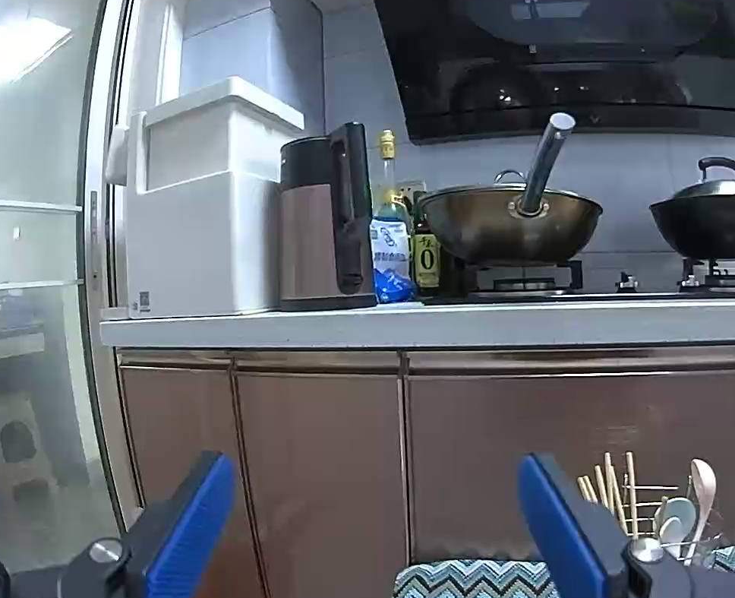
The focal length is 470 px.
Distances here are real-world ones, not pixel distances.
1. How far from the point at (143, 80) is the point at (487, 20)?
78.7 cm
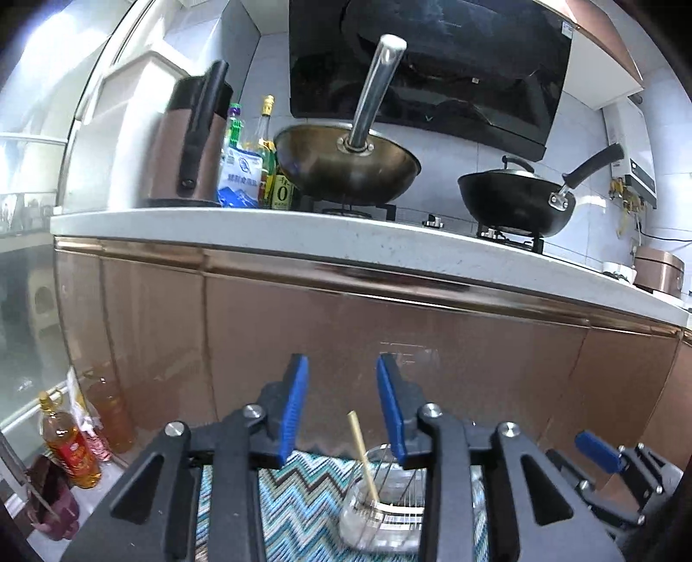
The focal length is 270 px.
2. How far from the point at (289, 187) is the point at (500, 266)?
65.7 cm
